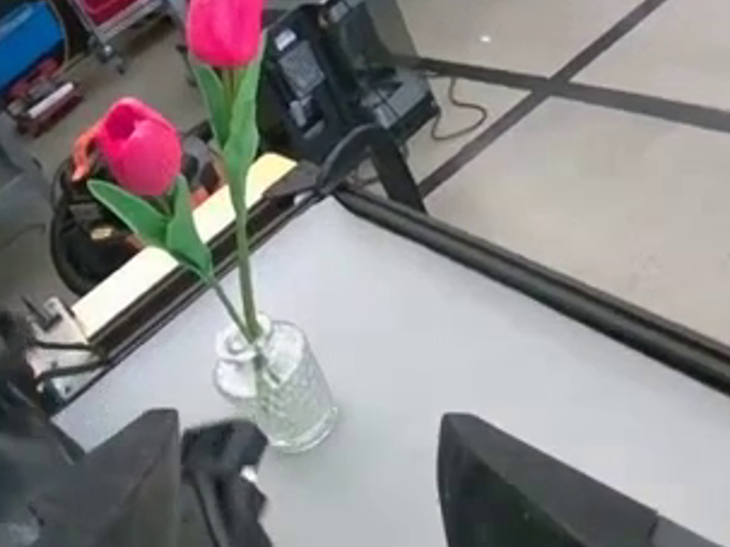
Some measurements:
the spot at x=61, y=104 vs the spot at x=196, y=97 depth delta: 0.6 m
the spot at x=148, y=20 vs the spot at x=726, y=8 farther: The spot at x=148, y=20
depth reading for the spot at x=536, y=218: 2.0 m
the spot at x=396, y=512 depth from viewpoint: 0.5 m
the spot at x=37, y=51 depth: 4.0 m
